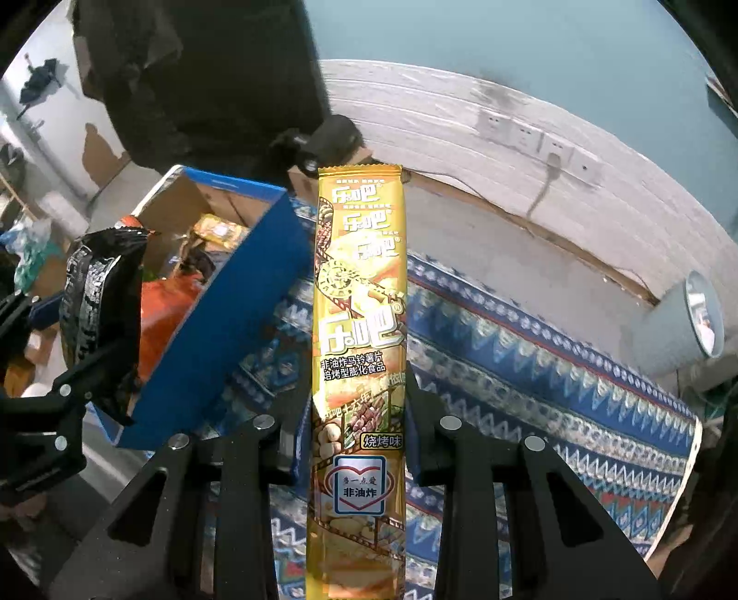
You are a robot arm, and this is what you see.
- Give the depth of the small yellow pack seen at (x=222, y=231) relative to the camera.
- about 14.5 in
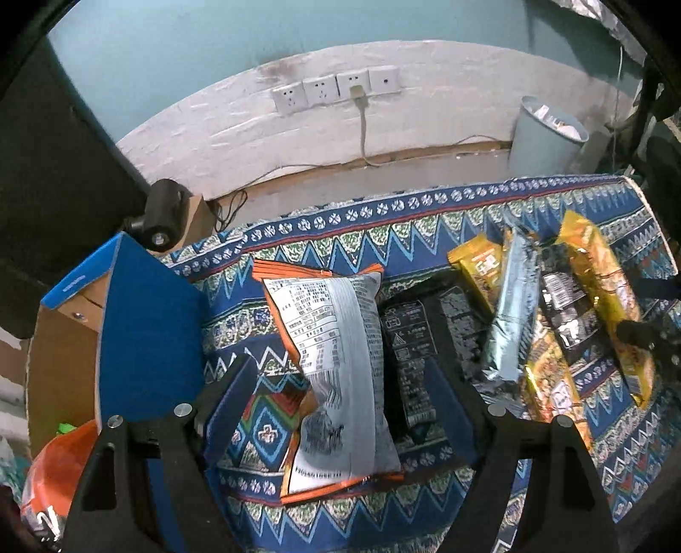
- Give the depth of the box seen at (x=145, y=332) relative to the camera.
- about 5.6 in
